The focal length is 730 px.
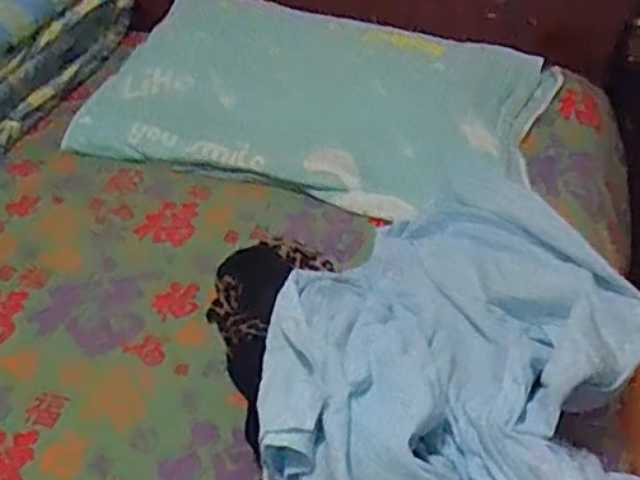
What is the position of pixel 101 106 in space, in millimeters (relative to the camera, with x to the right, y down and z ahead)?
(-376, -230, 1253)

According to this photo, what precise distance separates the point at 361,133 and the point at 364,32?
9.47 inches

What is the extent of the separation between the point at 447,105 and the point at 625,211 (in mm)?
368

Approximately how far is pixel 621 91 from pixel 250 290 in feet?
2.711

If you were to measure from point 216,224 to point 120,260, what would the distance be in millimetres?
147

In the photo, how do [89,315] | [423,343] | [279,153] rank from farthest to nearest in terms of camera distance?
[279,153]
[89,315]
[423,343]

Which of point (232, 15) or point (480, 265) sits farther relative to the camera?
point (232, 15)

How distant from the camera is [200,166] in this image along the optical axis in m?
1.156

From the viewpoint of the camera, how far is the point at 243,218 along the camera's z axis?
3.516 feet

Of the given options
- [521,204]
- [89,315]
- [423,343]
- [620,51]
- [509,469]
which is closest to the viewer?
[509,469]

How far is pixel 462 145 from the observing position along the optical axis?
3.597 ft

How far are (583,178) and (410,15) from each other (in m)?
0.723

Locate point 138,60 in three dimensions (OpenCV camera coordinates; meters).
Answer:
(-0.324, -0.320, 1.299)

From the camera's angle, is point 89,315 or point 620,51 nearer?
point 89,315

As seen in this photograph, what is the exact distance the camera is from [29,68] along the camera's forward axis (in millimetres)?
1284

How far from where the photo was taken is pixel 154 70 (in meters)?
1.272

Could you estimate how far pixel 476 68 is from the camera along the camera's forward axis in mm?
1267

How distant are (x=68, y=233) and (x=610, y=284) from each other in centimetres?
73.2

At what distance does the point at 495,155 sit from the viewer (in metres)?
1.099

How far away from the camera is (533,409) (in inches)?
26.70

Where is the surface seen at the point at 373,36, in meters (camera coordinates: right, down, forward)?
(0.093, -0.353, 1.274)

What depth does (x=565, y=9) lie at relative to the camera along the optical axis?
136.6 cm
